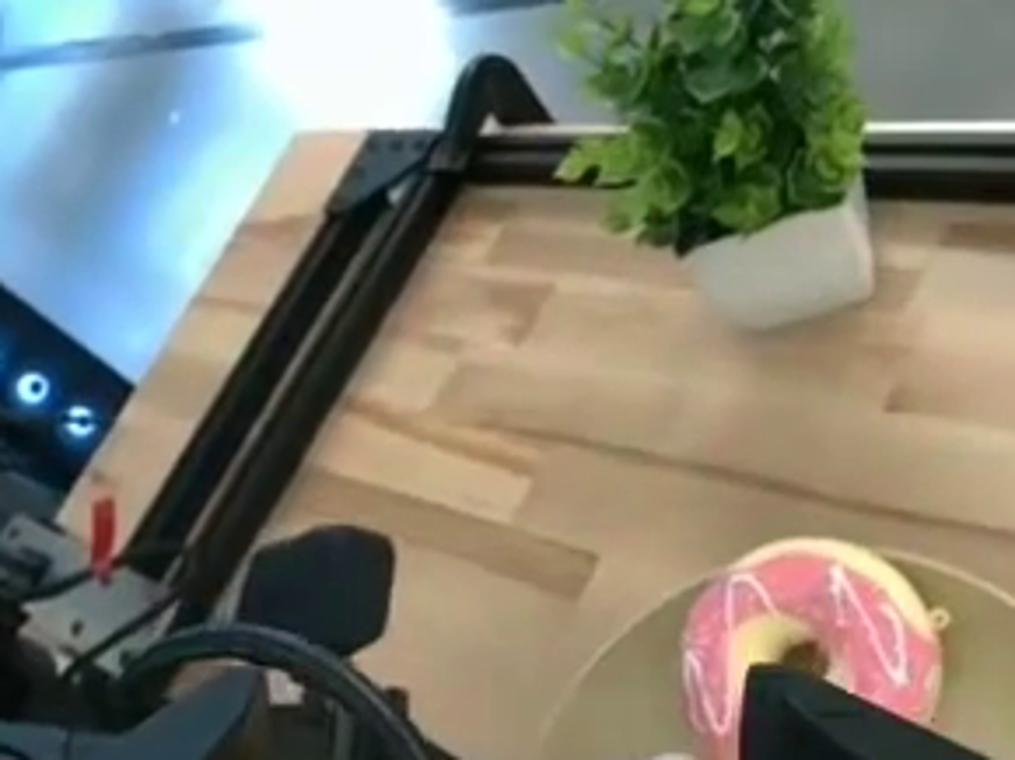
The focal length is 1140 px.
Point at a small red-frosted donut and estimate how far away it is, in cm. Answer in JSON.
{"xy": [803, 593], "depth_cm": 36.3}
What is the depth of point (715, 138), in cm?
37.9
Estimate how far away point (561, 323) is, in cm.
54.5
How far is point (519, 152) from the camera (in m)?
0.607
